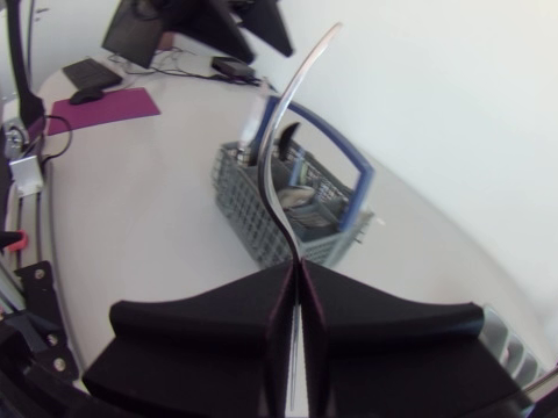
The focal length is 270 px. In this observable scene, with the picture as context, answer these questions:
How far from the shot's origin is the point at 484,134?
544mm

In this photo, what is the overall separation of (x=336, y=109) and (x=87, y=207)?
0.838 meters

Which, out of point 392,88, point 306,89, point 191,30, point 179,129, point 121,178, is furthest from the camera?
point 306,89

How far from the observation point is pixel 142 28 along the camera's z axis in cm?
76.6

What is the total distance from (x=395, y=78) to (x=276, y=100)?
53.1 cm

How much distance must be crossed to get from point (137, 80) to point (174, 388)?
109.3 cm

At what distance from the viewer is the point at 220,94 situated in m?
0.895

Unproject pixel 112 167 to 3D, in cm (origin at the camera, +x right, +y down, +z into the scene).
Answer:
(-34.6, -7.9, 46.3)

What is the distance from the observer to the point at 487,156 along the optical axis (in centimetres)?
55.2

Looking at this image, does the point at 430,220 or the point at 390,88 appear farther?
the point at 390,88

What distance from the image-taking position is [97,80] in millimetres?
706

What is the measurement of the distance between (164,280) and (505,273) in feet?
2.826

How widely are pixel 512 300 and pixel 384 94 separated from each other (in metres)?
0.743

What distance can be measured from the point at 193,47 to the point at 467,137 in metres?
1.654

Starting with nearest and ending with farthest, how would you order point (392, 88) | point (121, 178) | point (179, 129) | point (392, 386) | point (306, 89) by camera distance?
point (392, 386), point (121, 178), point (179, 129), point (392, 88), point (306, 89)

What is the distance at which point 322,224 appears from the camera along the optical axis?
331mm

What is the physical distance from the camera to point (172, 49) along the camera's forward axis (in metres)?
1.329

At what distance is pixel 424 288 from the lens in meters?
0.448

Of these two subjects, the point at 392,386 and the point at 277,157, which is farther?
the point at 277,157

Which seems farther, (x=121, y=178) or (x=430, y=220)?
(x=430, y=220)

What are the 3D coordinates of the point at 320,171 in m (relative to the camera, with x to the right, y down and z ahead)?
(0.071, -0.065, 0.449)

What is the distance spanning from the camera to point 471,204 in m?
0.625

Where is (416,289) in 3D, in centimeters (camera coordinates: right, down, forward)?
(26.0, 15.9, 44.2)
